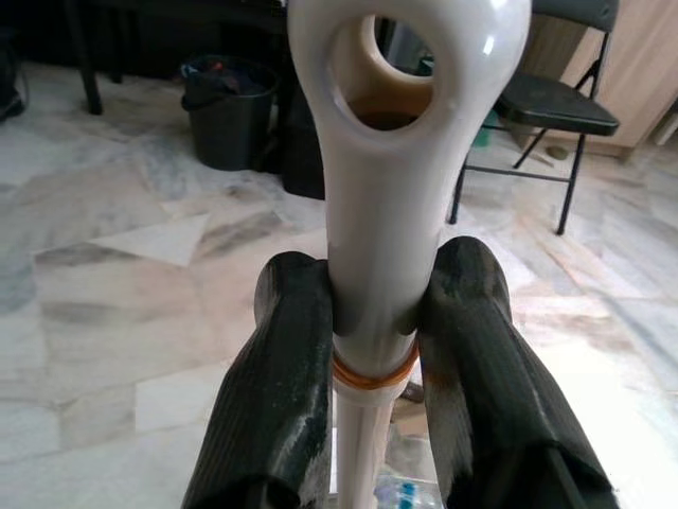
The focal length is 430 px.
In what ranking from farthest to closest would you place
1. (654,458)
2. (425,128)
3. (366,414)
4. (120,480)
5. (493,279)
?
(654,458) > (120,480) > (366,414) > (493,279) > (425,128)

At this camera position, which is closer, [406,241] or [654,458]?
[406,241]

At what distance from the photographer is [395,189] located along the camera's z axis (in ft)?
0.214

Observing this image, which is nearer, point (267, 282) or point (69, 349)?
point (267, 282)

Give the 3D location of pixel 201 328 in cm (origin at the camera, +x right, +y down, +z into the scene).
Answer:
(-30.2, 15.8, 92.8)

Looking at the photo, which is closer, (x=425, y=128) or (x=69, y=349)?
(x=425, y=128)

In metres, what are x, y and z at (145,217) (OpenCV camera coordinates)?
(-0.513, -0.096, 1.123)

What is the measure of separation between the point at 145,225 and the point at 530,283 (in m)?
1.066

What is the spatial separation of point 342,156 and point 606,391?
120.0 centimetres

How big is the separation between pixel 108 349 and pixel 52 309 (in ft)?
0.525

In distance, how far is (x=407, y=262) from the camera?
3.03 inches

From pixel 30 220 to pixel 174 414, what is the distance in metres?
0.631

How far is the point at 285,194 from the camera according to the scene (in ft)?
4.281

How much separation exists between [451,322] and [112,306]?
996mm

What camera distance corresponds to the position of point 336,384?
0.368 ft

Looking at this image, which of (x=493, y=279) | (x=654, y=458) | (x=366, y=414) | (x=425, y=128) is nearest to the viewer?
(x=425, y=128)

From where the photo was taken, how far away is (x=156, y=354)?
34.27 inches

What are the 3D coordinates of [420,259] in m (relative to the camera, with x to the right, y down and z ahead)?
(0.014, 0.001, 0.078)

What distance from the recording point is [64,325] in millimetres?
877

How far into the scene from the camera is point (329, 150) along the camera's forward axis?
2.62 inches

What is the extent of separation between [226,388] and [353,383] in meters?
0.050

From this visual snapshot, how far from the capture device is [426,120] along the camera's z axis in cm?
6.1

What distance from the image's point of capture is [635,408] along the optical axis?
1.009 m
